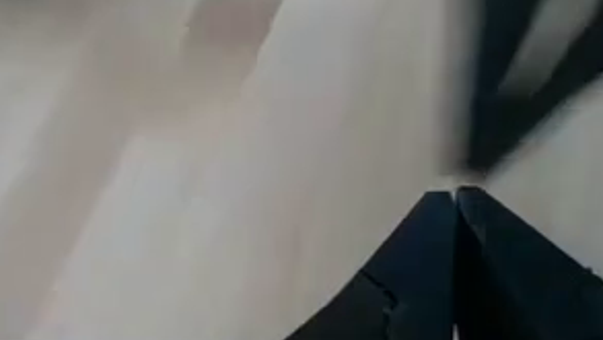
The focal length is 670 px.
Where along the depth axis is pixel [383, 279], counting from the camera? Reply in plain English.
The depth is 7.4 cm.
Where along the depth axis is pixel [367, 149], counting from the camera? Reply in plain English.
The depth is 40.3 cm.
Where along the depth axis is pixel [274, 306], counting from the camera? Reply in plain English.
The depth is 38.2 cm.
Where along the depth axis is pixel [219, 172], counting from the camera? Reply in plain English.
The depth is 40.0 cm.
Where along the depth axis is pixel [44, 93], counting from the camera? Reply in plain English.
The depth is 41.1 cm.
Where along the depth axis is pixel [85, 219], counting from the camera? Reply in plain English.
The depth is 39.4 cm.
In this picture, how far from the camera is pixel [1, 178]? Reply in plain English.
Estimated at 39.9 cm.
